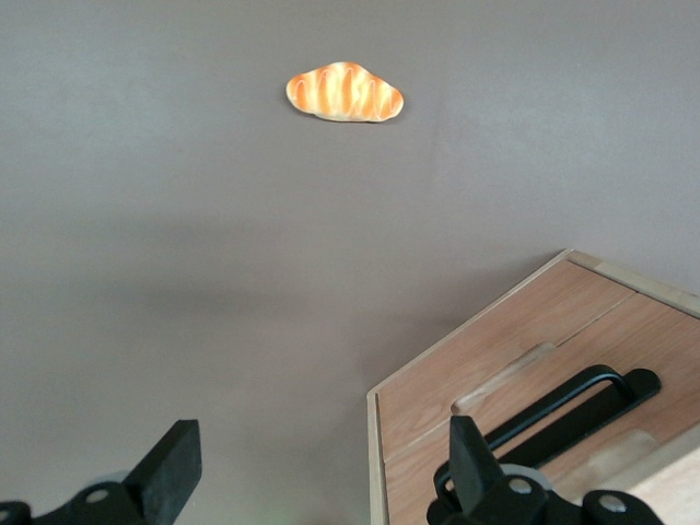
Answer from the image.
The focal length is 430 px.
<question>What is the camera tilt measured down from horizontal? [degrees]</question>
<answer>78 deg</answer>
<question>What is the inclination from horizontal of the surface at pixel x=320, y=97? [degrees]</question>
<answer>14 deg</answer>
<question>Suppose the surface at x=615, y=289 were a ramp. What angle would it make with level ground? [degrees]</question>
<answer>90 deg</answer>
